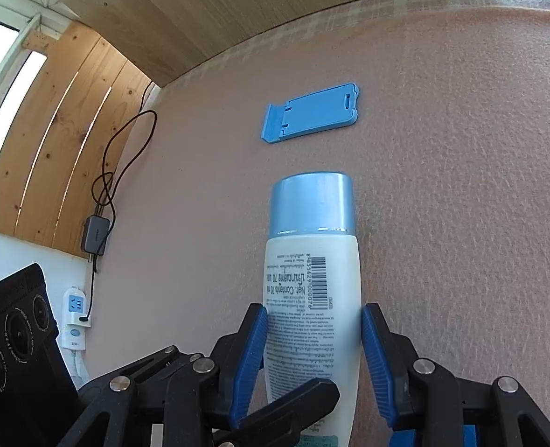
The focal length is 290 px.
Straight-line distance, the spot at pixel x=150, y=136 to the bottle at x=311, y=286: 41.7 centimetres.
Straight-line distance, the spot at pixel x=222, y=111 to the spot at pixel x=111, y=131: 36.7 centimetres.
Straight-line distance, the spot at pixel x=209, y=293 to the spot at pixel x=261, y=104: 17.3 centimetres.
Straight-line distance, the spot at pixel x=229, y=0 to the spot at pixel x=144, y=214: 28.9 centimetres.
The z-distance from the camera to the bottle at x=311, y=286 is 11.3 centimetres.
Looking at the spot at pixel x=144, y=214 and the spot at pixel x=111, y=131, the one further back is the spot at pixel x=111, y=131.
